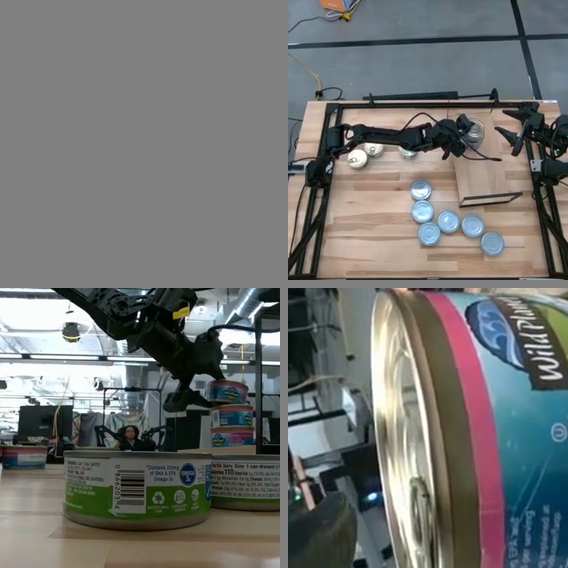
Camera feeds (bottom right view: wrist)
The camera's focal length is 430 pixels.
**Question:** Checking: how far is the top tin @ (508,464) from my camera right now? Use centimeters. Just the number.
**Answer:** 7.7

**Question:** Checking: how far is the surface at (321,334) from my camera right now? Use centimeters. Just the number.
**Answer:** 425.6

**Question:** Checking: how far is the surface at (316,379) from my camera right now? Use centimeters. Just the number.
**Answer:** 442.4

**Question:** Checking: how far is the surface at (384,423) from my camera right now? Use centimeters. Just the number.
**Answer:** 12.0

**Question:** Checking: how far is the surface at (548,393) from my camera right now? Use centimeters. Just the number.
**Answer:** 8.2

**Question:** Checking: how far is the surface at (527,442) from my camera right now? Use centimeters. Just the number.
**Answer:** 7.8

